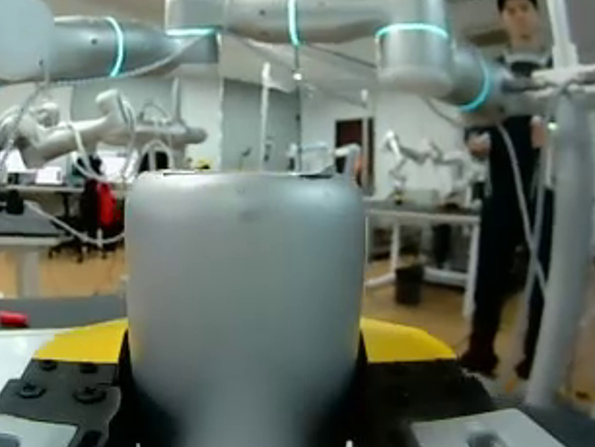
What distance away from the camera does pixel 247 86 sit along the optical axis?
568.9cm

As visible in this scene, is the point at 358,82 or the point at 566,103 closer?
the point at 566,103

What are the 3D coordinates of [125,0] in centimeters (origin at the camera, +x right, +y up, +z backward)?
(-164.8, 211.2, -329.0)

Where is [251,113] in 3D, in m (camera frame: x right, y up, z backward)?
(-0.652, 1.580, -5.765)

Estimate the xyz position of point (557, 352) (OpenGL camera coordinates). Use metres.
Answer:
(0.659, -0.358, -0.864)

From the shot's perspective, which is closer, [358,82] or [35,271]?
[35,271]

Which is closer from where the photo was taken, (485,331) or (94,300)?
(94,300)

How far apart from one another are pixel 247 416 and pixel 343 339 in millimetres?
25

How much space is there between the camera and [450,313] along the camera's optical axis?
283.6 centimetres

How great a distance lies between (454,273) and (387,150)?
4.160 feet

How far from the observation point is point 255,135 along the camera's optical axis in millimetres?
5811

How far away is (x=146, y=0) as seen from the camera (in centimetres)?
333.1

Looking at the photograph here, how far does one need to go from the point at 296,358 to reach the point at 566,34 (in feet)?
3.495

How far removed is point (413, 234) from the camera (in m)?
4.613

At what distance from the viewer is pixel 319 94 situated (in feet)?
18.015

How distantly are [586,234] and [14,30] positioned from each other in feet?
3.704

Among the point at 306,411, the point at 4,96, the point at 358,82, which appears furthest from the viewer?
the point at 358,82

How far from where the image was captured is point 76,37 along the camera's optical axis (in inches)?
17.86

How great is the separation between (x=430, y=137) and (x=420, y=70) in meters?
4.158

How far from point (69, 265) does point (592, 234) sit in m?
3.929

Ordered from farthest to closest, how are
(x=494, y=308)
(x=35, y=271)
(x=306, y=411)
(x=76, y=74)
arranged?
(x=494, y=308) > (x=35, y=271) > (x=76, y=74) > (x=306, y=411)

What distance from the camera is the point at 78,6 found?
3172mm

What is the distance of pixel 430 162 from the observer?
388.8 centimetres
